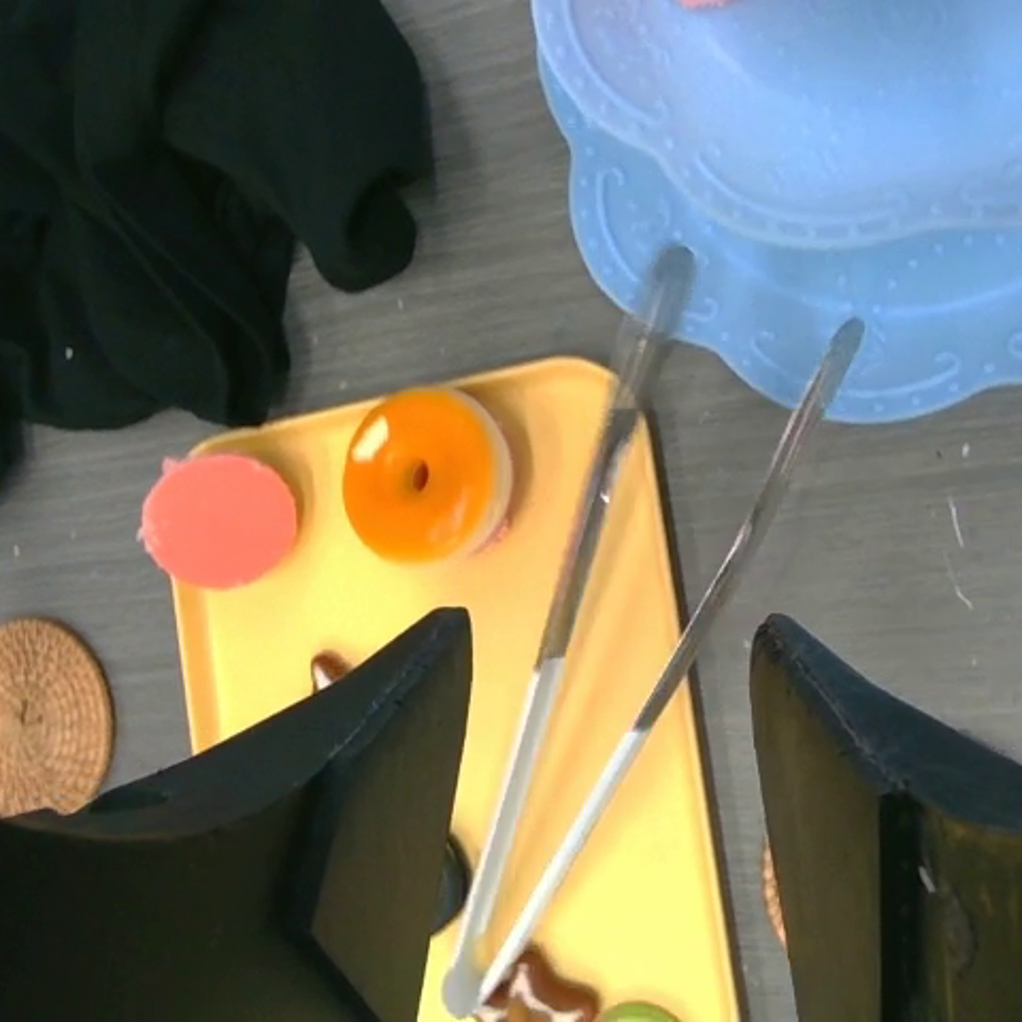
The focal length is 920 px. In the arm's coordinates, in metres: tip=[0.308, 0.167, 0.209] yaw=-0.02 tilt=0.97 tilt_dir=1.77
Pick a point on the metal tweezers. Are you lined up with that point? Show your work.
Metal tweezers: at (650, 324)
Spot straight below the gripper: (779, 604)
Gap right in the image: about -0.042 m
Gap up in the image: about 0.101 m
Image right, in the arm's axes = (cos(yaw), sin(yaw)) = (cos(-0.02), sin(-0.02)) = (1.000, -0.020)
Image up, in the arm's axes = (-sin(yaw), cos(yaw)) = (0.020, 1.000)
Move = gap right * image right + gap up * image up = -0.042 * (1.000, -0.020) + 0.101 * (0.020, 1.000) = (-0.040, 0.102) m
New position = tip + move = (0.308, 0.167) + (-0.040, 0.102) = (0.268, 0.269) m
Distance to move = sqrt((-0.040)^2 + 0.102^2) = 0.110 m
Lined up (within 0.02 m)? 0.110 >= 0.02, so no
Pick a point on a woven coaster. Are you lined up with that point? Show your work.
Woven coaster: at (28, 701)
Spot straight below the gripper: (779, 604)
Gap right in the image: about -0.351 m
Gap up in the image: about -0.048 m
Image right, in the arm's axes = (cos(yaw), sin(yaw)) = (cos(-0.02), sin(-0.02)) = (1.000, -0.020)
Image up, in the arm's axes = (-sin(yaw), cos(yaw)) = (0.020, 1.000)
Move = gap right * image right + gap up * image up = -0.351 * (1.000, -0.020) + (-0.048) * (0.020, 1.000) = (-0.352, -0.041) m
New position = tip + move = (0.308, 0.167) + (-0.352, -0.041) = (-0.044, 0.126) m
Distance to move = sqrt((-0.352)^2 + (-0.041)^2) = 0.354 m
Lined up (within 0.02 m)? 0.354 >= 0.02, so no
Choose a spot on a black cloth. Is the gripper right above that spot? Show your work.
Black cloth: at (124, 139)
Spot straight below the gripper: (779, 604)
Gap right in the image: about -0.231 m
Gap up in the image: about 0.174 m
Image right, in the arm's axes = (cos(yaw), sin(yaw)) = (cos(-0.02), sin(-0.02)) = (1.000, -0.020)
Image up, in the arm's axes = (-sin(yaw), cos(yaw)) = (0.020, 1.000)
Move = gap right * image right + gap up * image up = -0.231 * (1.000, -0.020) + 0.174 * (0.020, 1.000) = (-0.228, 0.179) m
New position = tip + move = (0.308, 0.167) + (-0.228, 0.179) = (0.080, 0.346) m
Distance to move = sqrt((-0.228)^2 + 0.179^2) = 0.290 m
Lined up (within 0.02 m)? 0.290 >= 0.02, so no
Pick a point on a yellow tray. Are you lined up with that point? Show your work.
Yellow tray: at (631, 935)
Spot straight below the gripper: (779, 604)
Gap right in the image: about -0.057 m
Gap up in the image: about -0.126 m
Image right, in the arm's axes = (cos(yaw), sin(yaw)) = (cos(-0.02), sin(-0.02)) = (1.000, -0.020)
Image up, in the arm's axes = (-sin(yaw), cos(yaw)) = (0.020, 1.000)
Move = gap right * image right + gap up * image up = -0.057 * (1.000, -0.020) + (-0.126) * (0.020, 1.000) = (-0.060, -0.125) m
New position = tip + move = (0.308, 0.167) + (-0.060, -0.125) = (0.248, 0.042) m
Distance to move = sqrt((-0.060)^2 + (-0.125)^2) = 0.139 m
Lined up (within 0.02 m)? 0.139 >= 0.02, so no
